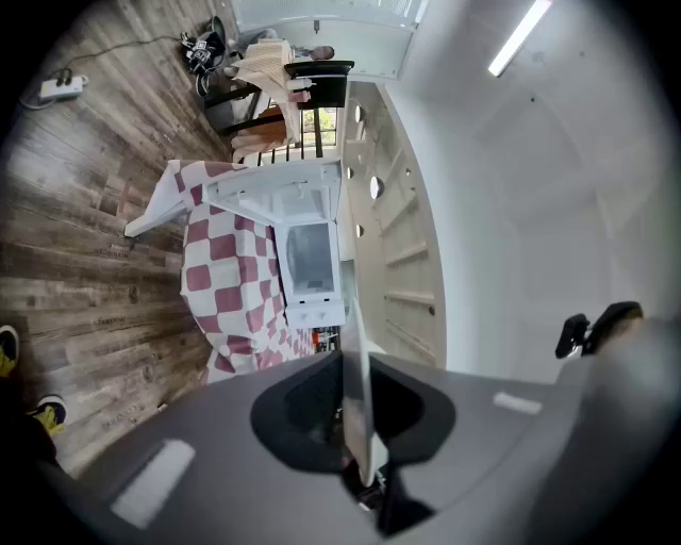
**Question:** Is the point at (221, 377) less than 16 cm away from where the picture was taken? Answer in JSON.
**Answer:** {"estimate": false}

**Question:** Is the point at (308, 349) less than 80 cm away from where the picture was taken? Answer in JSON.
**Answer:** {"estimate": false}

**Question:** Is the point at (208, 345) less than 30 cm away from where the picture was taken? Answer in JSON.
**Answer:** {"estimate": false}

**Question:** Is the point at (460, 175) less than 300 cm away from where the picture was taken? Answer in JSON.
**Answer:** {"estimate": true}

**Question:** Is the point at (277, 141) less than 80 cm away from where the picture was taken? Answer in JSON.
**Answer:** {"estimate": false}

